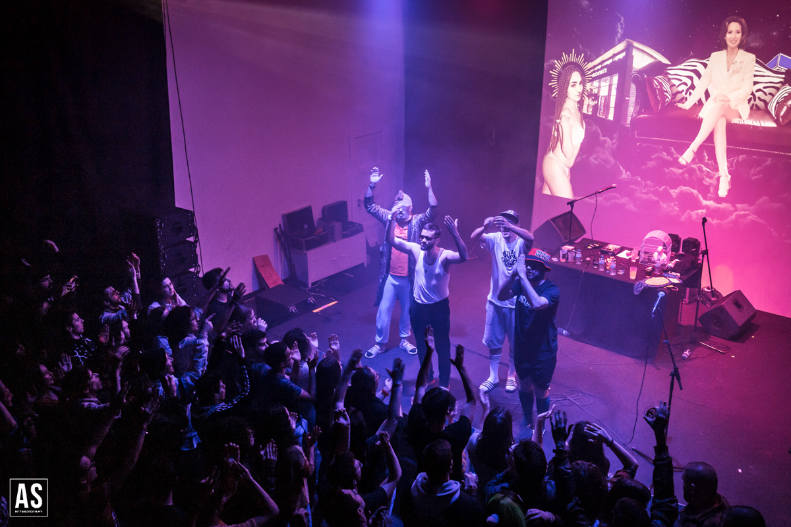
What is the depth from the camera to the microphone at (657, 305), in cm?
546.9
